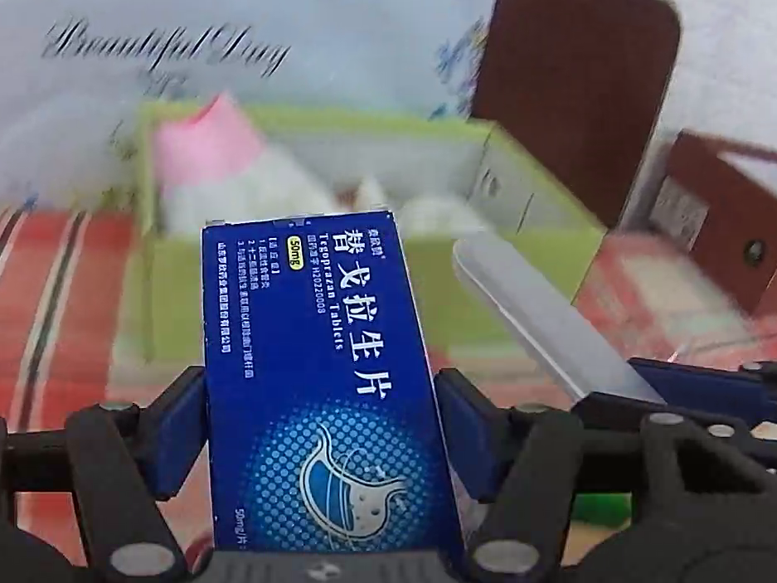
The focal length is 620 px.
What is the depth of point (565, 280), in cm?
37.7
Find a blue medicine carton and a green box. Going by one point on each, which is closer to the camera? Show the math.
Blue medicine carton: pixel (329, 456), depth ≈ 12.9 cm
Green box: pixel (472, 160), depth ≈ 49.7 cm
Compare the depths: 12.9 < 49.7
Closer to the camera: blue medicine carton
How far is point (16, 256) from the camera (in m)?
0.379
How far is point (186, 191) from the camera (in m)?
0.386
